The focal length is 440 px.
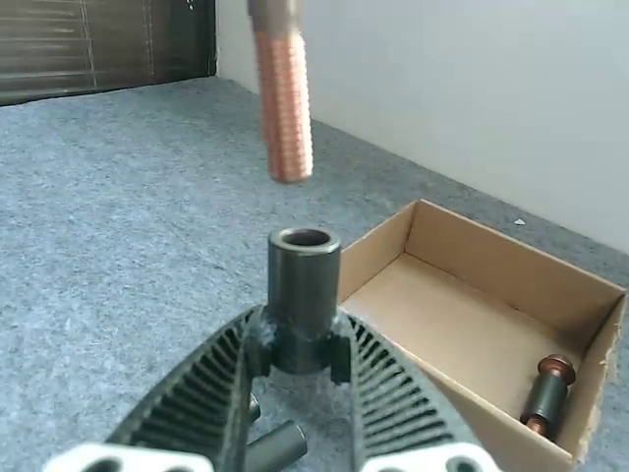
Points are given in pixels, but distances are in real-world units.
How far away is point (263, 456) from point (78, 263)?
208 mm

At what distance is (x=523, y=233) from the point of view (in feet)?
1.397

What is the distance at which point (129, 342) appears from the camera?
0.268 meters

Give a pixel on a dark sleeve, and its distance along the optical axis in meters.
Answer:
(303, 285), 0.104 meters

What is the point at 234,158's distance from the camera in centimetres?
49.6

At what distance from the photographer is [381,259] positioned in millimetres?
339

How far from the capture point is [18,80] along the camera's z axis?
1.812 ft

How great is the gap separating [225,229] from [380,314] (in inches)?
6.08

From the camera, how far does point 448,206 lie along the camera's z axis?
45.7 centimetres

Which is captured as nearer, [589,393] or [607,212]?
[589,393]

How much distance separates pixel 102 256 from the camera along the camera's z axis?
13.08 inches

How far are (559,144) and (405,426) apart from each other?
41.4cm

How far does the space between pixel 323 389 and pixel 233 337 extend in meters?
0.161

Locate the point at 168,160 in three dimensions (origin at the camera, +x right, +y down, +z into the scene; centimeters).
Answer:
(-16.7, -8.0, 47.4)

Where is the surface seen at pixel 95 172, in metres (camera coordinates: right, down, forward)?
(-0.225, -0.062, 0.436)

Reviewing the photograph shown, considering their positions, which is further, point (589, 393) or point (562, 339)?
point (562, 339)

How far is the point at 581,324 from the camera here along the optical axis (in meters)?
0.303

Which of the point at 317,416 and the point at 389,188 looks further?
the point at 389,188
